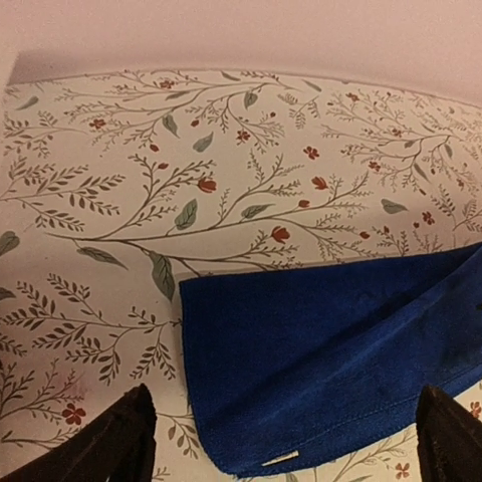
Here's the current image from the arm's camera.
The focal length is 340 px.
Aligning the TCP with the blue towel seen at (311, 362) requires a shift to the right.
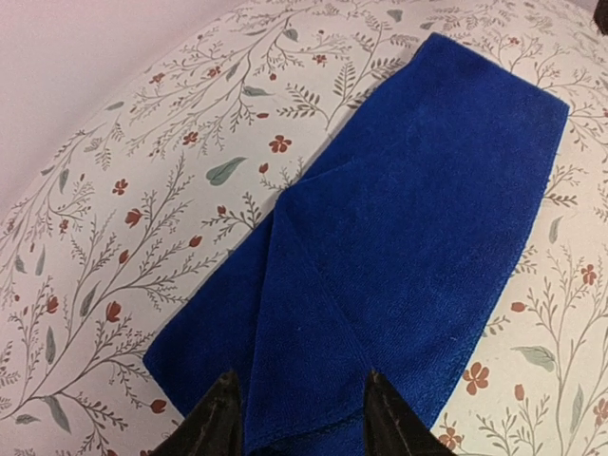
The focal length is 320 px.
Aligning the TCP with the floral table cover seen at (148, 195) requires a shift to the left.
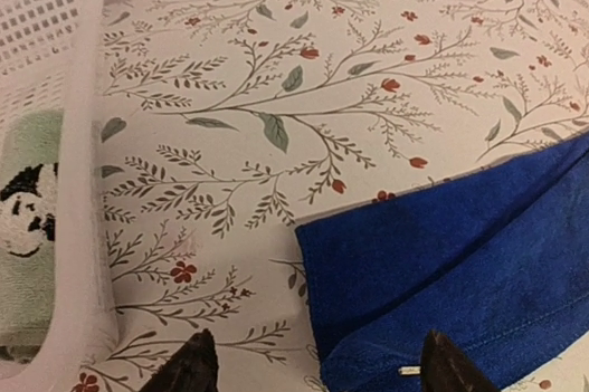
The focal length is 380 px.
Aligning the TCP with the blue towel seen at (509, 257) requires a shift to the right.
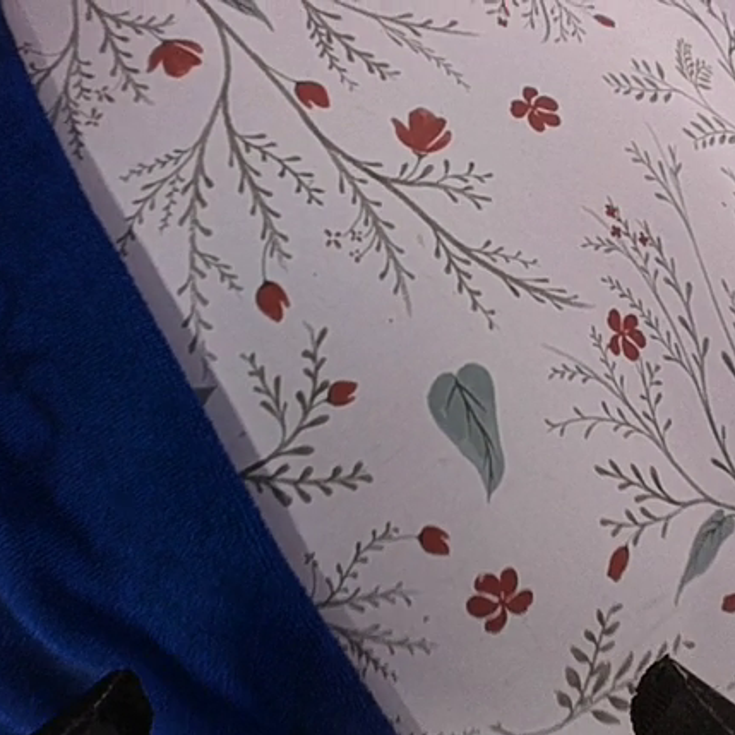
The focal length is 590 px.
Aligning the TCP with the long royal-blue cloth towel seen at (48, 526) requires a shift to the left.
